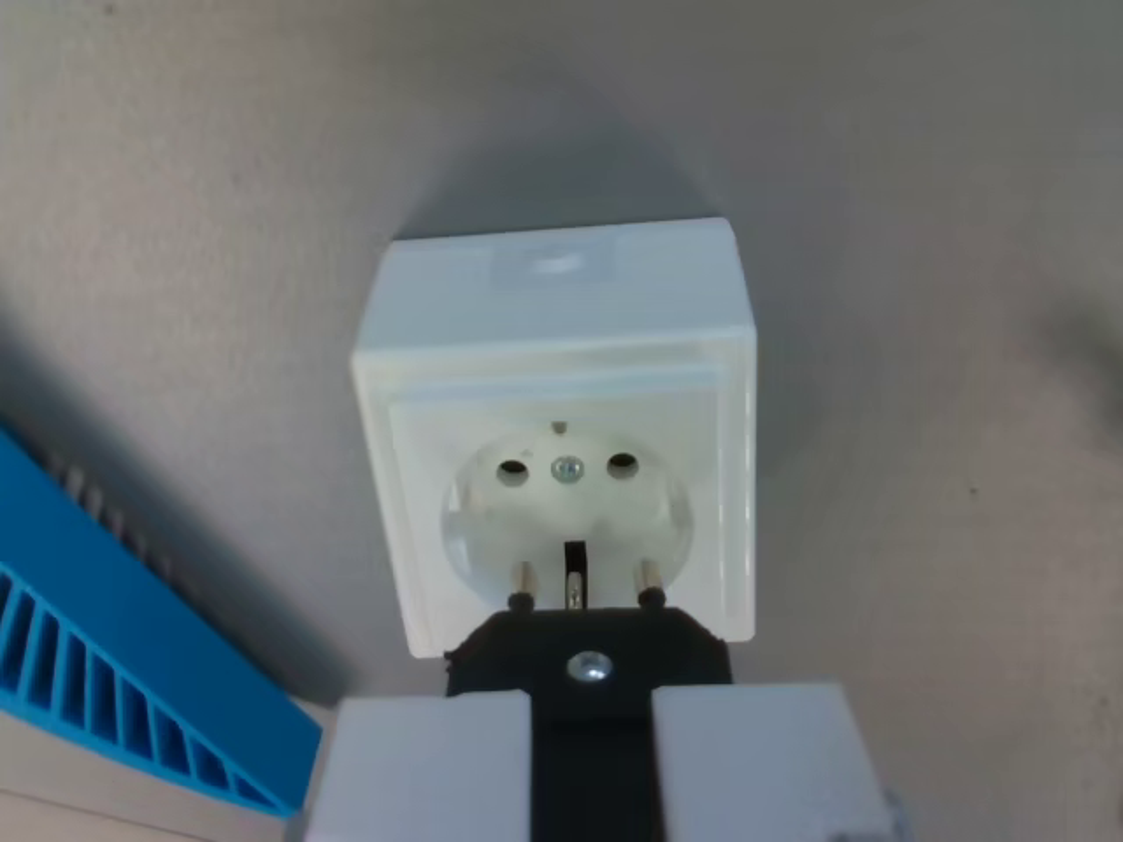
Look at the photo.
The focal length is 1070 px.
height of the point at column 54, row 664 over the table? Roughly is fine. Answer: around 3cm
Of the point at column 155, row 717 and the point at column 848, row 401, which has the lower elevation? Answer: the point at column 848, row 401
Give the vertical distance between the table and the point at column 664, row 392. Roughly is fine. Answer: around 5cm
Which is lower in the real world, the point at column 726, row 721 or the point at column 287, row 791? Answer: the point at column 287, row 791
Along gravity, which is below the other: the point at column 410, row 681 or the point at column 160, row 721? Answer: the point at column 410, row 681
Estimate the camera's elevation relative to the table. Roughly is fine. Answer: around 19cm
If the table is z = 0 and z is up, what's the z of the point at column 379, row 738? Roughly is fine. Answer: around 12cm
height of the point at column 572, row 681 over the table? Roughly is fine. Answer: around 10cm
